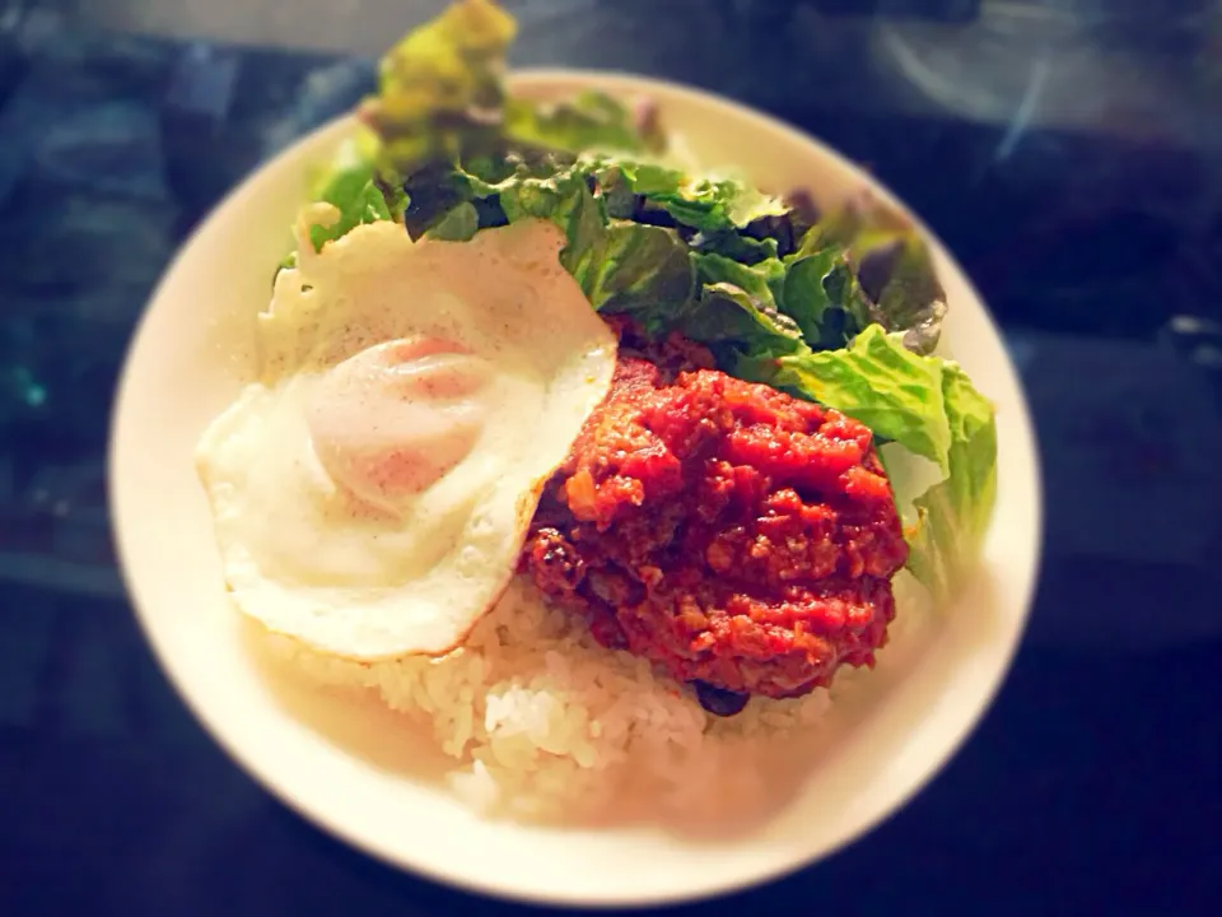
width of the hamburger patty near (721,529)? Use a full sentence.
The width of the hamburger patty near (721,529) is 8.9 cm.
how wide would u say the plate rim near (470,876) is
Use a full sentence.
The plate rim near (470,876) has a width of 24.6 cm.
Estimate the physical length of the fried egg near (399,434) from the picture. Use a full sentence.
At full length, the fried egg near (399,434) measures close to 12.2 cm.
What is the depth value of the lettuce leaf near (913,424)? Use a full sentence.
The camera sees the lettuce leaf near (913,424) at a depth of 35.0 cm.
